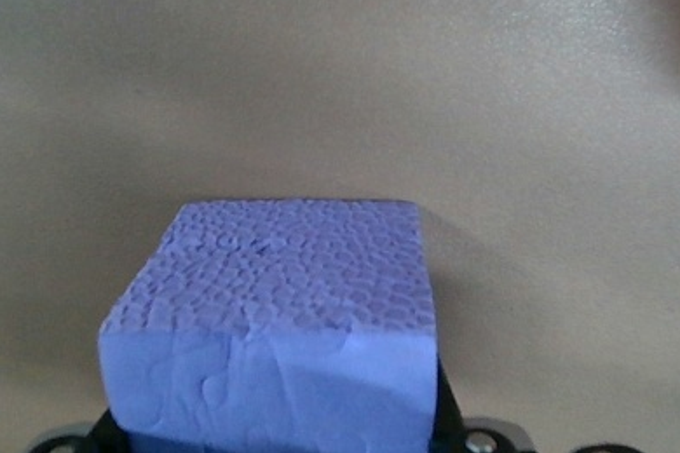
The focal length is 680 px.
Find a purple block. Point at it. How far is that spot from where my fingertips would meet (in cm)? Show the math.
Where the fingertips would meet: pixel (292, 380), depth ≈ 16.4 cm
Purple block: pixel (269, 345), depth ≈ 10.8 cm
Ahead = object depth - fingertip depth = 10.8 - 16.4 = -5.6 cm
Right of the fingertips ≈ 0.0 cm
Down from the fingertips ≈ -2.6 cm
Distance = √(ahead² + right² + down²) = √((-5.6)² + 0.0² + (-2.6)²) = 6.2 cm
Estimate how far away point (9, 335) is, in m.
0.182
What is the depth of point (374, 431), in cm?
11.1
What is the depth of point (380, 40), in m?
0.154
